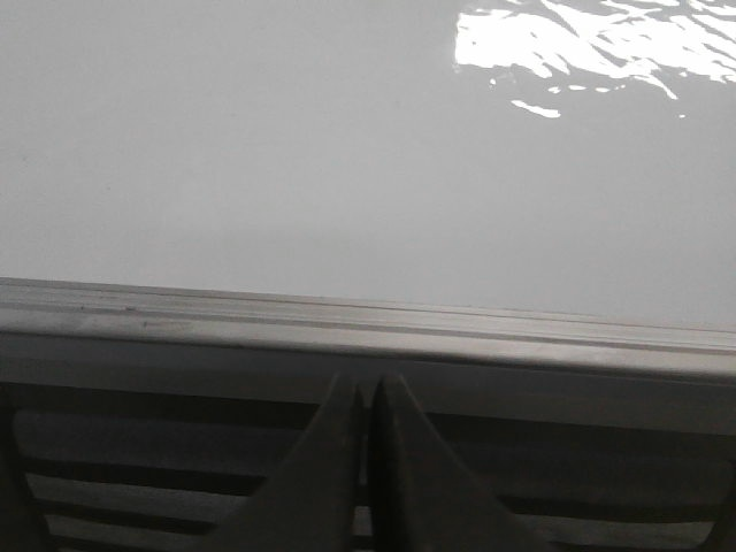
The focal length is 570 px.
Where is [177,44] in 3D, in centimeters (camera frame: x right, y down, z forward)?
(-7.6, -8.3, 22.7)

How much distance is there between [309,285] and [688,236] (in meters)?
0.141

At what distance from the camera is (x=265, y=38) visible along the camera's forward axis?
225mm

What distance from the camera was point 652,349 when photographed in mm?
191

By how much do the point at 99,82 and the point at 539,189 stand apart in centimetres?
17.7

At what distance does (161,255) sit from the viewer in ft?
0.720

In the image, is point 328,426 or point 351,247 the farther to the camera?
point 351,247

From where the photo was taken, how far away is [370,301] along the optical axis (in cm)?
20.8

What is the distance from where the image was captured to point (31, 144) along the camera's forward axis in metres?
0.225

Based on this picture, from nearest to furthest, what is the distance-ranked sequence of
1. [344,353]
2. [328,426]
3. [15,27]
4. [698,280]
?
[328,426]
[344,353]
[698,280]
[15,27]

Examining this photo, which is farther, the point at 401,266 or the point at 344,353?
the point at 401,266

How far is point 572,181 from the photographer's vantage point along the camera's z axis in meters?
0.214

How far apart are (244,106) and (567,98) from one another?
0.124m

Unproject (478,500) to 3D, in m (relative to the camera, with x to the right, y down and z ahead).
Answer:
(0.014, 0.031, 0.072)

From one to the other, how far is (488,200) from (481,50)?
2.30 inches

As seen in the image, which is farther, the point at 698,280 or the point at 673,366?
the point at 698,280

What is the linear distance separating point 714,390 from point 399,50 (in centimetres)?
16.3

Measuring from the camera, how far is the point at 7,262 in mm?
221

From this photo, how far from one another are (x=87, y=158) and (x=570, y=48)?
19.2 centimetres

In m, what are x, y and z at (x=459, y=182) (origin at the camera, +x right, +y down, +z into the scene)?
(0.035, -0.027, 0.216)

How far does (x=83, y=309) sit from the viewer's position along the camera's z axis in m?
0.190

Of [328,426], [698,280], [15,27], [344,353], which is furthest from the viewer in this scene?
[15,27]

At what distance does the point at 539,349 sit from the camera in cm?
18.7
